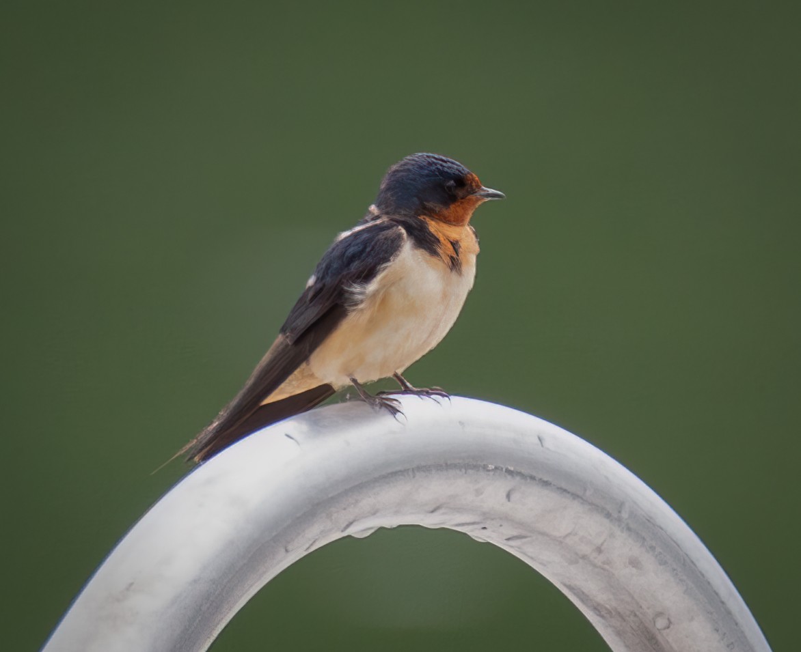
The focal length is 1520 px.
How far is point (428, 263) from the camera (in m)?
0.474
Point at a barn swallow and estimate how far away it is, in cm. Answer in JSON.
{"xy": [368, 302], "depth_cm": 47.0}
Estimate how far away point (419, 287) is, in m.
0.469
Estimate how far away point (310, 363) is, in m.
0.477
